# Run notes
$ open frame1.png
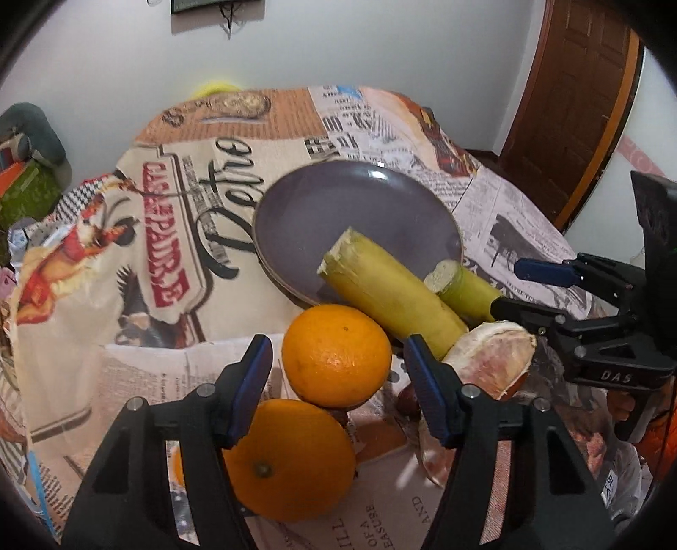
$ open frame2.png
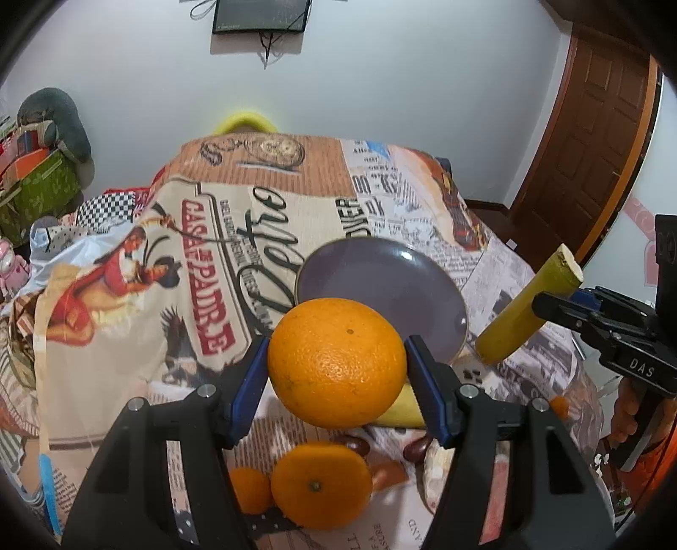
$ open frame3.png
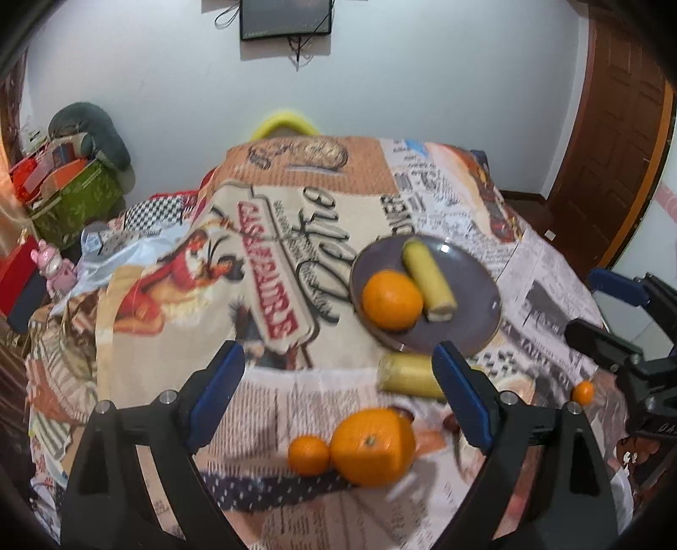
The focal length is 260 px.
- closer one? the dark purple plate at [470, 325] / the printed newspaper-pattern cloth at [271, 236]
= dark purple plate
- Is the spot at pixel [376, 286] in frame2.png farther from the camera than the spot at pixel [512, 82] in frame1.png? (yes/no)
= no
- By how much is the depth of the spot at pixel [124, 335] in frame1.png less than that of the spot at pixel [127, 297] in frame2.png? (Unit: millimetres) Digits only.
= 53
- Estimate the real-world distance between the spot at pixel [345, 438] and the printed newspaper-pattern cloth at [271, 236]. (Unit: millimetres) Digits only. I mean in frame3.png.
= 303
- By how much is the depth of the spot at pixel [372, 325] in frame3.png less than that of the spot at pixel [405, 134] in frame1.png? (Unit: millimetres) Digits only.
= 136
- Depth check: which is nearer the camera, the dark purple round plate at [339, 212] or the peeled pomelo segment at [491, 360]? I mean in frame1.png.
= peeled pomelo segment
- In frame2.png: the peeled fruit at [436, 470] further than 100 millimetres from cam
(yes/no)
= yes
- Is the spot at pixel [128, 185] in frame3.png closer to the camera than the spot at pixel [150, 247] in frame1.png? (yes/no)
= no
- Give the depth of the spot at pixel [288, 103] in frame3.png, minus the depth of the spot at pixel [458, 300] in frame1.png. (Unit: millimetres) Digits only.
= 890
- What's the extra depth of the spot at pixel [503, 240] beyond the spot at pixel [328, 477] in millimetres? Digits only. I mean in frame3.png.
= 232
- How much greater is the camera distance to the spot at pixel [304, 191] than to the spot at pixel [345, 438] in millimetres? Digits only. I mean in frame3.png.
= 291
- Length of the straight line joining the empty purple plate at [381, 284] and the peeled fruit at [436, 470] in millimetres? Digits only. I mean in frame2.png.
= 210
